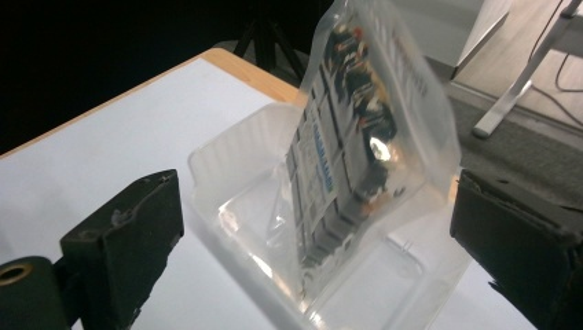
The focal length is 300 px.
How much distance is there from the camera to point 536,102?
1410 millimetres

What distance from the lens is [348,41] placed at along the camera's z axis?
7.90 inches

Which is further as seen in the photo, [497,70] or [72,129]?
[497,70]

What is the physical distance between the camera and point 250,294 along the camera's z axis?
289 millimetres

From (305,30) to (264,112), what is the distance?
120.7 centimetres

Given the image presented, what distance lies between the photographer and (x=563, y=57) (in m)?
1.636

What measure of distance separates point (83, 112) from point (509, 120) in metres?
1.855

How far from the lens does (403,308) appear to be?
0.277 m

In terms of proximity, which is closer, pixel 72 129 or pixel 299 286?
pixel 299 286

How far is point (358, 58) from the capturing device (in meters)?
0.189

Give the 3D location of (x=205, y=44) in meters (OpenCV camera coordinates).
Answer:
(-0.428, -0.602, 1.495)

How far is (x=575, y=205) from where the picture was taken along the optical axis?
3.504 ft

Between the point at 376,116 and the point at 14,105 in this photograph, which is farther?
the point at 14,105

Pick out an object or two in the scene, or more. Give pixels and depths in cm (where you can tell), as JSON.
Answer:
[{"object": "clear plastic tray", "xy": [227, 172]}, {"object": "dark circuit board", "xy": [356, 138], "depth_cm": 17.1}]

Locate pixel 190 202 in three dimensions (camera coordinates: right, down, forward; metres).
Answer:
(-0.120, 0.046, 0.356)

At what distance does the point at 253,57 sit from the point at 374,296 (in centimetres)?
161.6

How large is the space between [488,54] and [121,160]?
6.406 ft

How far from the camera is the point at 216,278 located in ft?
0.983
